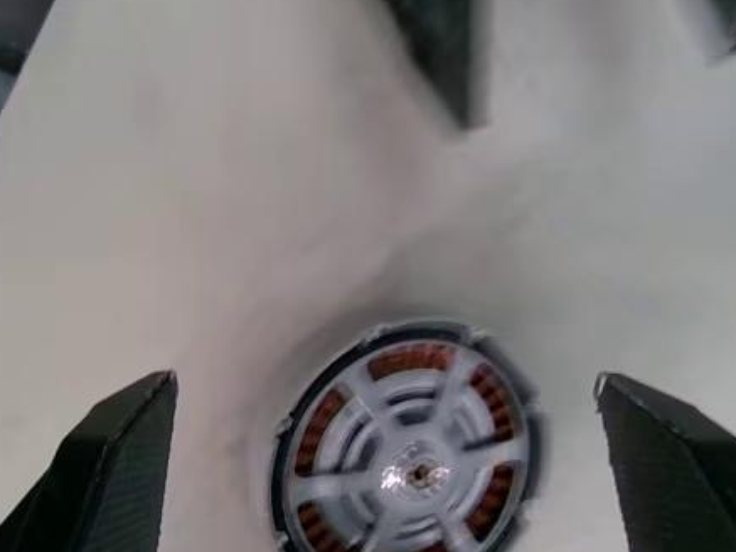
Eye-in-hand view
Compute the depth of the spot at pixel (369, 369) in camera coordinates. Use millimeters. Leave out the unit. 174
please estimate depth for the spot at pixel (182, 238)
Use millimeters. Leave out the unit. 176
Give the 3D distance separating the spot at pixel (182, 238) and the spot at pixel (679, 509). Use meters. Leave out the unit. 0.133
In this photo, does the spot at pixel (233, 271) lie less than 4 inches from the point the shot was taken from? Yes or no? No
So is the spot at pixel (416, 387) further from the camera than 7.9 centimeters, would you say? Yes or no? Yes
